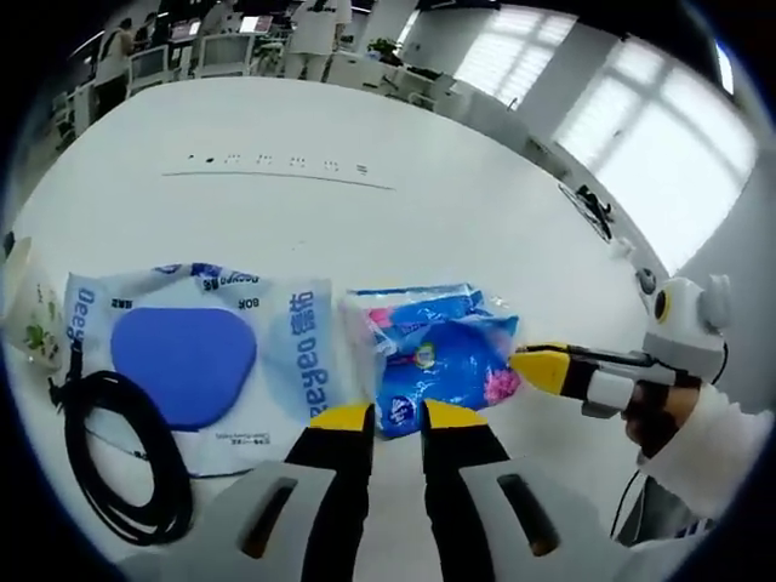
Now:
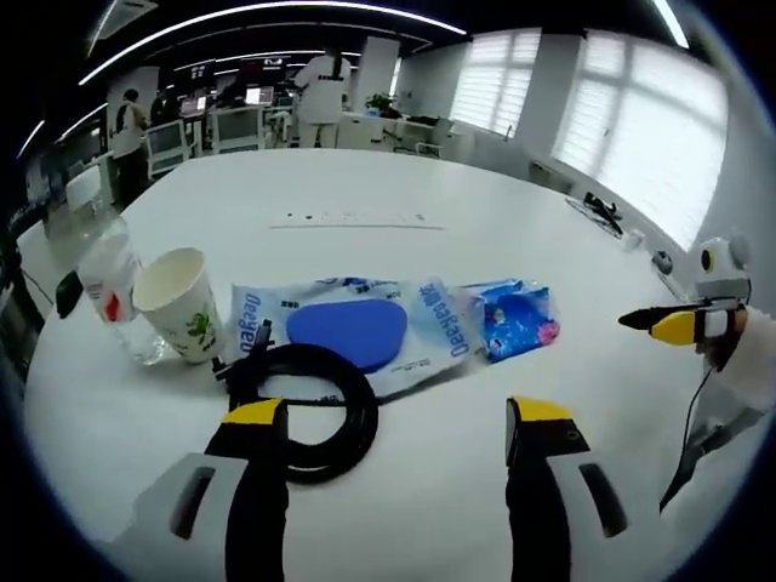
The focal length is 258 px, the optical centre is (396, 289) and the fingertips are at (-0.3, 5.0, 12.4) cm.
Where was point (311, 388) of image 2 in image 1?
[126, 435]
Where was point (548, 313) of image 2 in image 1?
[508, 356]
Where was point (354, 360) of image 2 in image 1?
[168, 412]
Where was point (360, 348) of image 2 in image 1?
[184, 390]
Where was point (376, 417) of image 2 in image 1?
[187, 500]
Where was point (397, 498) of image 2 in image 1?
out of view
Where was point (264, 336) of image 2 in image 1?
[78, 361]
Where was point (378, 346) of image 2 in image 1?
[207, 391]
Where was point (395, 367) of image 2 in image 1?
[221, 434]
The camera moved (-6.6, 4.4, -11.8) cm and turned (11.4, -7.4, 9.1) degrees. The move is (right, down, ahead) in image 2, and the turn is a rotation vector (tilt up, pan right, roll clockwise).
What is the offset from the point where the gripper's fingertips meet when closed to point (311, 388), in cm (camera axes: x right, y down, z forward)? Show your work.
Same point in image 1: (126, 435)
Lens distortion: too large to triangulate
Depth by eye ≈ 17.8 cm
Right of the camera ≈ -6.5 cm
Down from the camera ≈ 7.5 cm
Offset = (right, down, depth) - fingertips = (-6.5, 7.5, 17.8) - (-0.3, 5.0, 12.4) = (-6.2, 2.5, 5.4) cm
Would closing now pinch that exact spot? no
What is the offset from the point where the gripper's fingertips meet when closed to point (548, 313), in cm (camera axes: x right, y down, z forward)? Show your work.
Same point in image 1: (508, 356)
Lens distortion: large, but it has little effect on this depth
Without the rotation = (508, 356) rotated by (-11.4, 7.4, -9.1) degrees = (576, 397)
Parallax in y = 397 - 313 = 84 px
Pixels from centre = 397 - 289 = 108 px
Depth = (focal length * move down - pixels from centre * move ahead) / parallax = (258 * 4.4 - 108 * (-11.8)) / 84 = (1135.2 - (-1274.4)) / 84 = 2409.6 / 84 = 28.7 cm
Right of the camera ≈ 19.4 cm
Down from the camera ≈ 3.0 cm
Offset = (right, down, depth) - fingertips = (19.4, 3.0, 28.7) - (-0.3, 5.0, 12.4) = (19.7, -2.0, 16.3) cm
Would closing now pinch that exact spot? no
